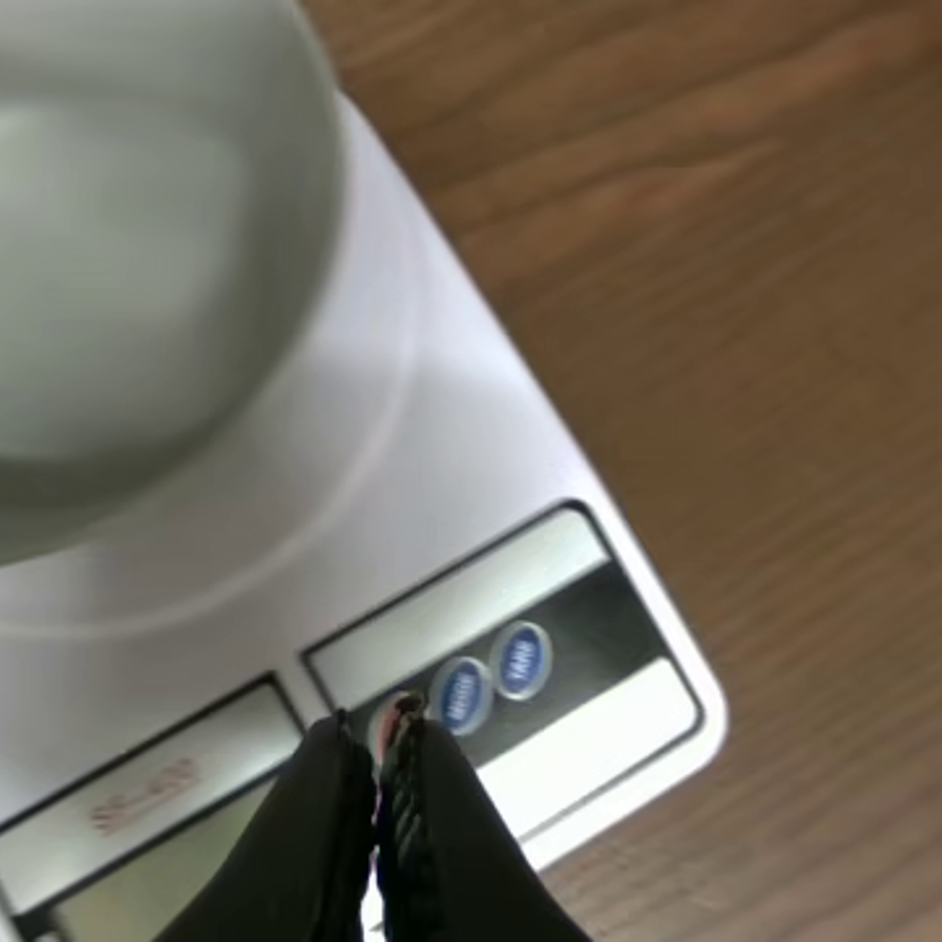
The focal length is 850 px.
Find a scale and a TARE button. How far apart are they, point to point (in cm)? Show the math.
Scale: at (380, 550), depth ≈ 17.8 cm
TARE button: at (461, 692), depth ≈ 17.5 cm
Gap in the image plane ≈ 3.3 cm
Depth gap = 17.8 - 17.5 = 0.3 cm
Total distance = √(gap in the image plane² + depth gap²) = √(3.3² + 0.3²) = 3.3 cm
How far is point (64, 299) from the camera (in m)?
0.172
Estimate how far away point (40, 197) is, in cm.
17.6
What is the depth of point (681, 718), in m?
0.177
